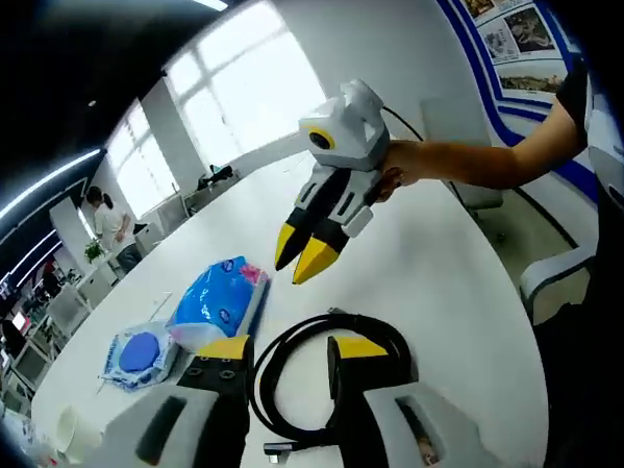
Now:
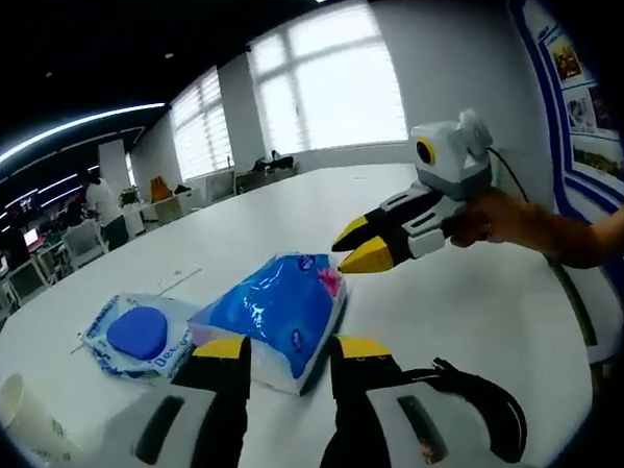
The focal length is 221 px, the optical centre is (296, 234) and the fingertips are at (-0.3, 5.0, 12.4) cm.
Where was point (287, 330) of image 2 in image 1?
[216, 310]
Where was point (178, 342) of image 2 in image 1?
[166, 346]
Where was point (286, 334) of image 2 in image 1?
[216, 312]
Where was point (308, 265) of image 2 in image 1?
[230, 267]
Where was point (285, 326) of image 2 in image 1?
[218, 309]
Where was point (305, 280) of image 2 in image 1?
[231, 277]
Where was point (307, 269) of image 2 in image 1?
[230, 270]
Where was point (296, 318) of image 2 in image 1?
[225, 302]
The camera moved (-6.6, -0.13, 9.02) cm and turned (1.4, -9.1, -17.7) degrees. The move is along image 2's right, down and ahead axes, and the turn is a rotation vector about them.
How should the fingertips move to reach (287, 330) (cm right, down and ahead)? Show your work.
Match in image 1: (216, 310)
Lens distortion: too large to triangulate
Depth by eye ≈ 14.3 cm
Right of the camera ≈ -0.6 cm
Down from the camera ≈ 6.7 cm
From the fingertips = (right, down, depth) - fingertips = (-0.6, 6.7, 14.3) - (-0.3, 5.0, 12.4) = (-0.3, 1.7, 1.9) cm
Is that point where the fingertips would close? no
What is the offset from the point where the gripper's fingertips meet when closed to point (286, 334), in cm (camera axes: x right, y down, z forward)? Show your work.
Match in image 1: (216, 312)
Lens distortion: too large to triangulate
Depth by eye ≈ 14.0 cm
Right of the camera ≈ -0.7 cm
Down from the camera ≈ 6.8 cm
From the fingertips = (right, down, depth) - fingertips = (-0.7, 6.8, 14.0) - (-0.3, 5.0, 12.4) = (-0.4, 1.8, 1.6) cm
Is that point where the fingertips would close? no
